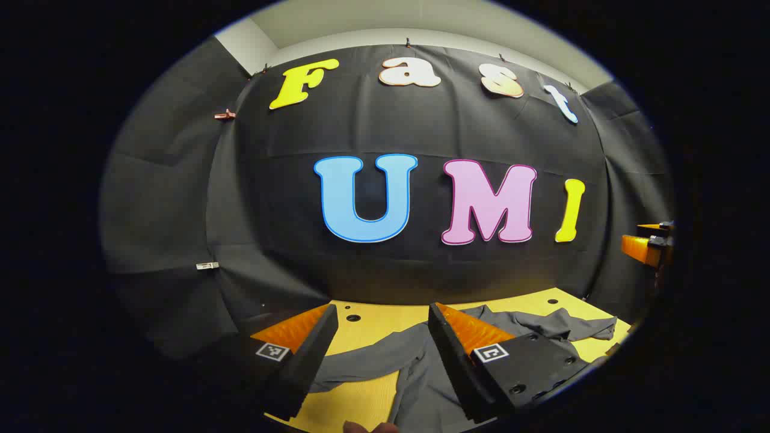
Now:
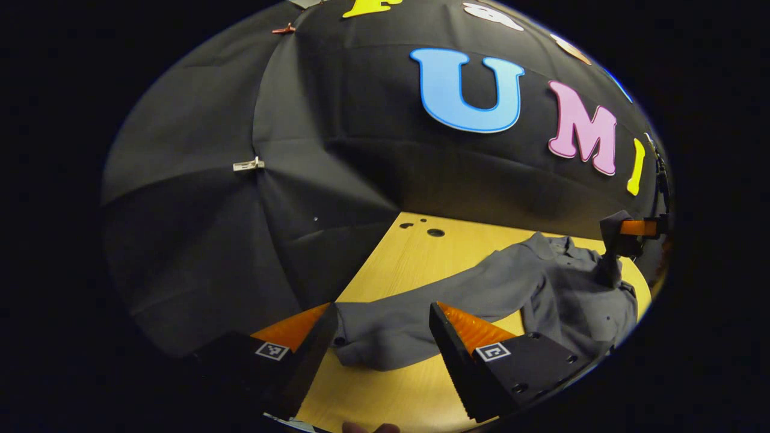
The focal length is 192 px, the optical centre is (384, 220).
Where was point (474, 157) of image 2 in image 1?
[375, 258]
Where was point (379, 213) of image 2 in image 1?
[313, 301]
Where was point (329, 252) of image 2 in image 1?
hidden
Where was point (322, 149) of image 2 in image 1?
[260, 253]
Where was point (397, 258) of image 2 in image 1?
hidden
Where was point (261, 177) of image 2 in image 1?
[217, 274]
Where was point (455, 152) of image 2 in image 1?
[357, 256]
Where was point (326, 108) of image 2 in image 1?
[259, 218]
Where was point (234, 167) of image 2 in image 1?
[197, 266]
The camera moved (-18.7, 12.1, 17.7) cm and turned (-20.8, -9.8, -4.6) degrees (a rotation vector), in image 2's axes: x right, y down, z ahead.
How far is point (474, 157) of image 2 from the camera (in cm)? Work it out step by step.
Same point in image 1: (375, 258)
Lens distortion: too large to triangulate
Estimated depth ≈ 49.8 cm
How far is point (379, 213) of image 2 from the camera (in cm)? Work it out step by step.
Same point in image 1: (313, 301)
Lens distortion: too large to triangulate
Estimated depth ≈ 69.6 cm
